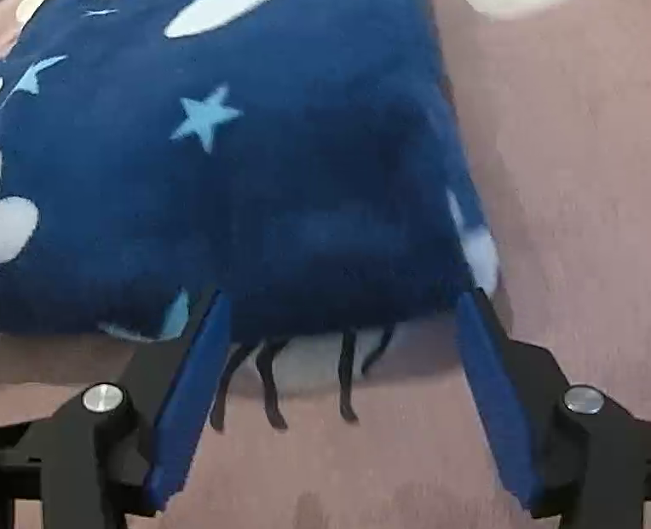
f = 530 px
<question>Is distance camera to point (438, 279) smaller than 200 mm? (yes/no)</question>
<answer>yes</answer>
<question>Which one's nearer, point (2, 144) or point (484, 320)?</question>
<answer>point (484, 320)</answer>
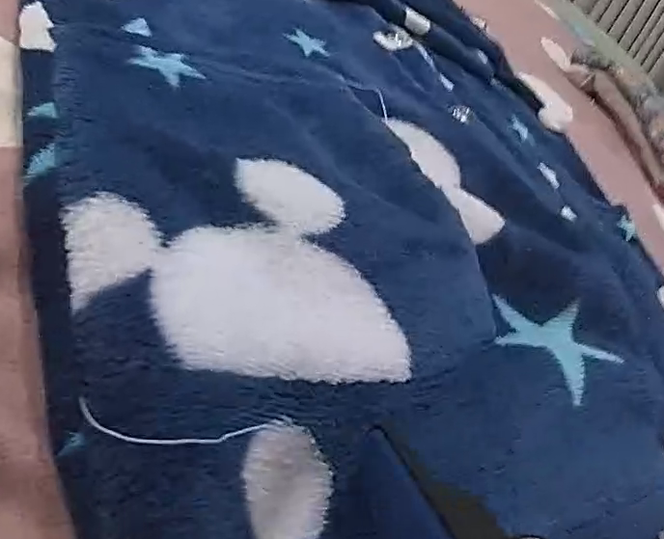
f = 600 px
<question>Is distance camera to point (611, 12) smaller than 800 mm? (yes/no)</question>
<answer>no</answer>
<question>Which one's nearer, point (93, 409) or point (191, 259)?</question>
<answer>point (93, 409)</answer>
